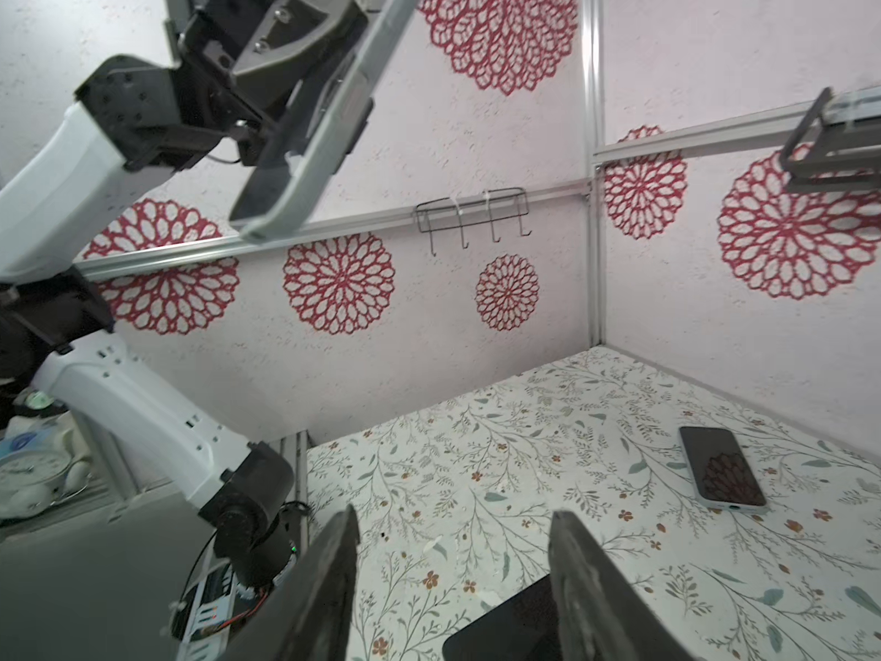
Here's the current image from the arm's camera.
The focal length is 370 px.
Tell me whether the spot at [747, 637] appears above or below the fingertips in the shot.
below
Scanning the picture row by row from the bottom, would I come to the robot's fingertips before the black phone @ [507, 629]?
no
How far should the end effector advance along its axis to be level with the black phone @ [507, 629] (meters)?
0.129 m
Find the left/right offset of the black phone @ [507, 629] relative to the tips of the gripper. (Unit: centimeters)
5.2 cm to the right
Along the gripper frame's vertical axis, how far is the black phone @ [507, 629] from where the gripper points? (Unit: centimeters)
31.8 cm down
